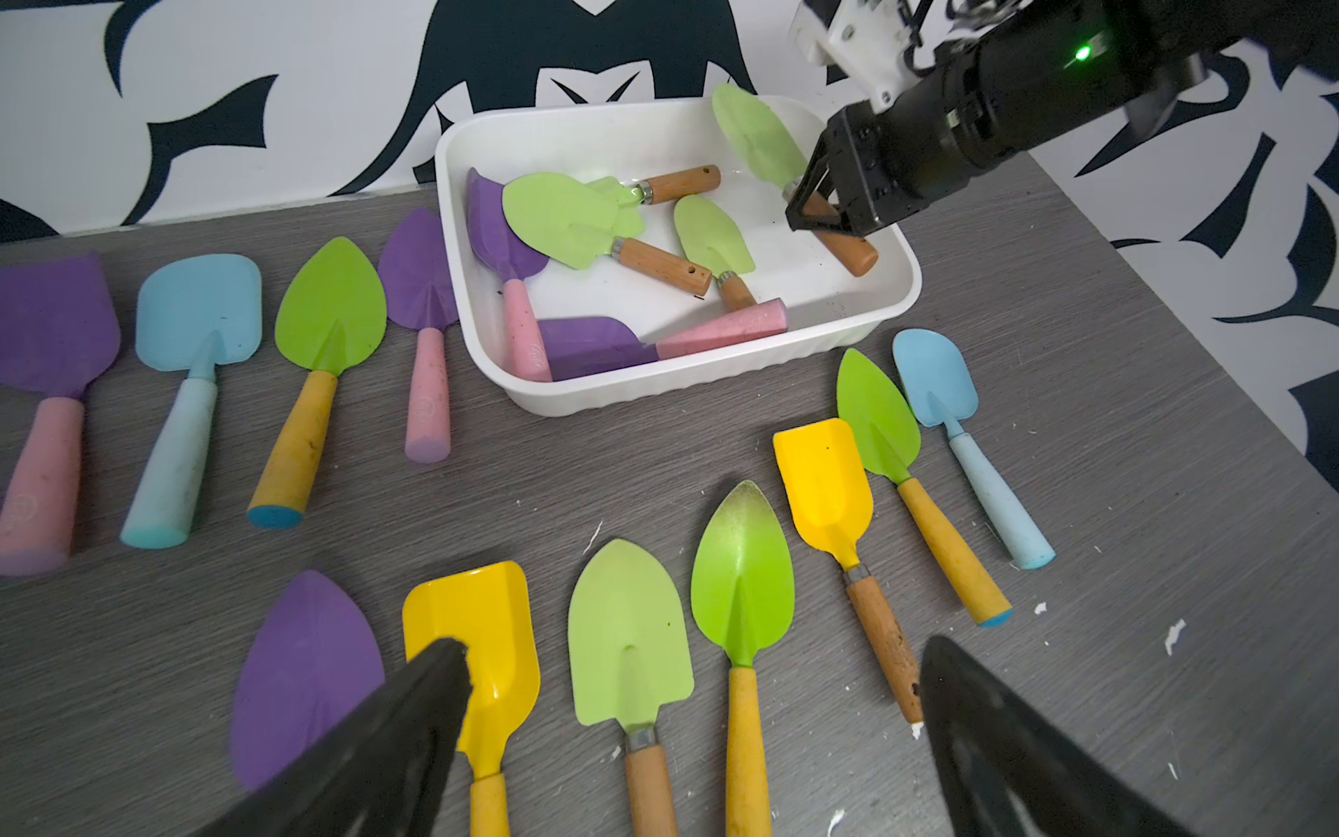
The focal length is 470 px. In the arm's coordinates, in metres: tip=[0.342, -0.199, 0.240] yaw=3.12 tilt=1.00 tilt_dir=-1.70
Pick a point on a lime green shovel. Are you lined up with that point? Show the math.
Lime green shovel: at (625, 614)
Going straight down, the gripper lands at: (625, 684)
Offset right in the picture: about -0.002 m
Offset up in the picture: about 0.036 m
Picture right, in the arm's axes = (cos(yaw), sin(yaw)) = (cos(3.12), sin(3.12)) = (-1.000, 0.022)
Picture up, in the arm's axes = (-sin(yaw), cos(yaw)) = (-0.022, -1.000)
Move = offset right * picture right + offset up * picture up = -0.002 * (-1.000, 0.022) + 0.036 * (-0.022, -1.000) = (0.001, -0.036) m
Goal = tip + move = (0.342, -0.199) + (0.001, -0.036) = (0.343, -0.235) m
Length of the move = sqrt(0.001^2 + (-0.036)^2) = 0.036 m
Lined up (within 0.02 m)? 0.036 >= 0.02, so no
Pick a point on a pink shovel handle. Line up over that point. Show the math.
Pink shovel handle: at (429, 402)
Going straight down, the gripper lands at: (625, 684)
Offset right in the picture: about -0.139 m
Offset up in the picture: about 0.152 m
Picture right, in the arm's axes = (cos(yaw), sin(yaw)) = (cos(3.12), sin(3.12)) = (-1.000, 0.022)
Picture up, in the arm's axes = (-sin(yaw), cos(yaw)) = (-0.022, -1.000)
Move = offset right * picture right + offset up * picture up = -0.139 * (-1.000, 0.022) + 0.152 * (-0.022, -1.000) = (0.136, -0.155) m
Goal = tip + move = (0.342, -0.199) + (0.136, -0.155) = (0.478, -0.354) m
Length of the move = sqrt(0.136^2 + (-0.155)^2) = 0.206 m
Lined up already (within 0.02 m)? 0.206 >= 0.02, so no
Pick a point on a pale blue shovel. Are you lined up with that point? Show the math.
Pale blue shovel: at (932, 367)
Going straight down, the gripper lands at: (625, 684)
Offset right in the picture: about 0.264 m
Offset up in the picture: about 0.234 m
Picture right, in the arm's axes = (cos(yaw), sin(yaw)) = (cos(3.12), sin(3.12)) = (-1.000, 0.022)
Picture up, in the arm's axes = (-sin(yaw), cos(yaw)) = (-0.022, -1.000)
Move = offset right * picture right + offset up * picture up = 0.264 * (-1.000, 0.022) + 0.234 * (-0.022, -1.000) = (-0.269, -0.228) m
Goal = tip + move = (0.342, -0.199) + (-0.269, -0.228) = (0.073, -0.427) m
Length of the move = sqrt((-0.269)^2 + (-0.228)^2) = 0.353 m
Lined up (within 0.02 m)? 0.353 >= 0.02, so no
